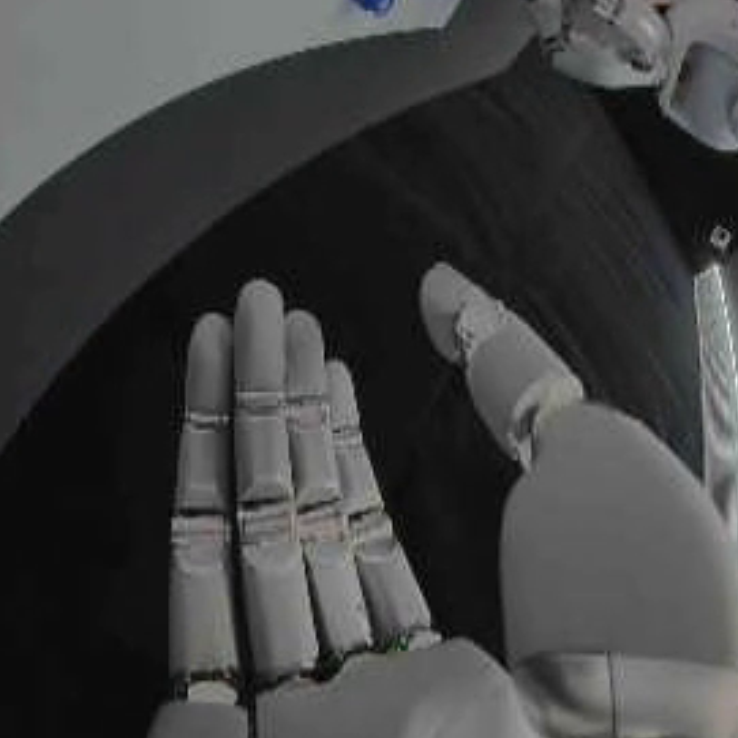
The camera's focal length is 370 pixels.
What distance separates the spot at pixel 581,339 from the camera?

That's 113.0 cm.

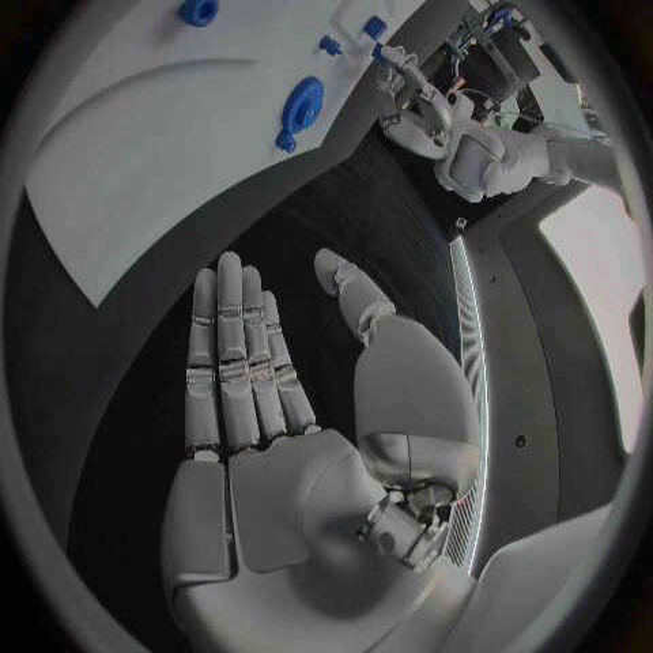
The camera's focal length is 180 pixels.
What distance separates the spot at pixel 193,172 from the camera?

That's 10.7 cm.

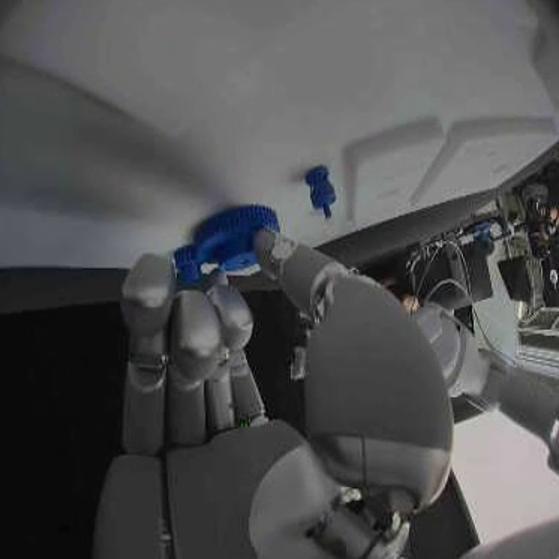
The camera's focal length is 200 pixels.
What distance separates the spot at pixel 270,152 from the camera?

That's 8.4 cm.

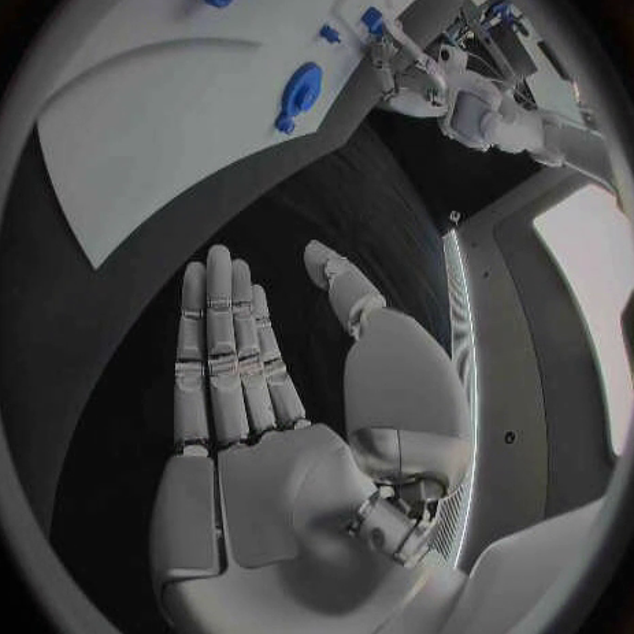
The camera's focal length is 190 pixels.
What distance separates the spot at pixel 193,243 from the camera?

That's 22.7 cm.

